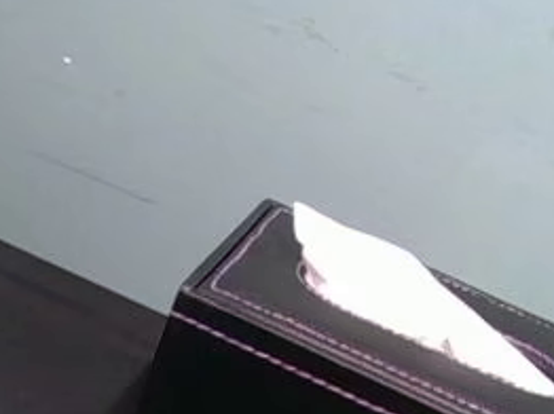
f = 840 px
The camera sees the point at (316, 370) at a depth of 28.1 cm.
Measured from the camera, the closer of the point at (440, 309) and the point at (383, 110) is the point at (440, 309).
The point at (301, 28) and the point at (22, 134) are 26.4 cm apart.
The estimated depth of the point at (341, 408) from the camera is 28.1 cm.
